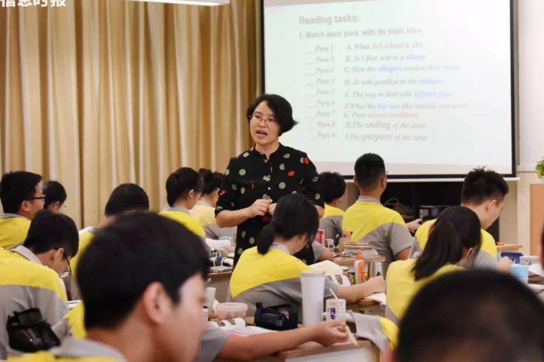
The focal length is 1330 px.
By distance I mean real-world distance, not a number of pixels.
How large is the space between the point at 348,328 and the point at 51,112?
767 centimetres

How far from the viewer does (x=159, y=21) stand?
42.2ft

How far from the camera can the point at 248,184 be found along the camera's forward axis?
667cm

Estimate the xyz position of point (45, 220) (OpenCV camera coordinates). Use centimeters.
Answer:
(-93, 16, 546)

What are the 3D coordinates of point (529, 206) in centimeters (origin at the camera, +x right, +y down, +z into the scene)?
(250, 25, 1293)

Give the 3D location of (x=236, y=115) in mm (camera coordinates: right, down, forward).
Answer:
(-368, -673, 13691)

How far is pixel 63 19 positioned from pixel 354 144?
3067mm

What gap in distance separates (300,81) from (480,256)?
717 cm

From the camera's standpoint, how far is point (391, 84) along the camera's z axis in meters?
12.9

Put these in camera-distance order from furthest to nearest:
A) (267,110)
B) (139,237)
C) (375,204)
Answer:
1. (375,204)
2. (267,110)
3. (139,237)

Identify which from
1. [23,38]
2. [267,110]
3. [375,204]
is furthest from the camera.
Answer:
[23,38]

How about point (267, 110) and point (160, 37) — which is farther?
point (160, 37)

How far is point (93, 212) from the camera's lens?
40.3ft

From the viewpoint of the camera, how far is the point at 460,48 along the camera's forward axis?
504 inches

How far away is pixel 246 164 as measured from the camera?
6.72 m

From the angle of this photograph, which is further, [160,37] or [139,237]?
[160,37]

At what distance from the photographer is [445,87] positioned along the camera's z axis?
12.8 m

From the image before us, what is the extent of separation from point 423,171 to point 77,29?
3558mm

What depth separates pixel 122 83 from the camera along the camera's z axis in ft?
41.5

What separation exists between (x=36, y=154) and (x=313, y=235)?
6432 millimetres

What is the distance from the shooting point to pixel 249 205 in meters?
6.67

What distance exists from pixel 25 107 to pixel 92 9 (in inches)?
46.6
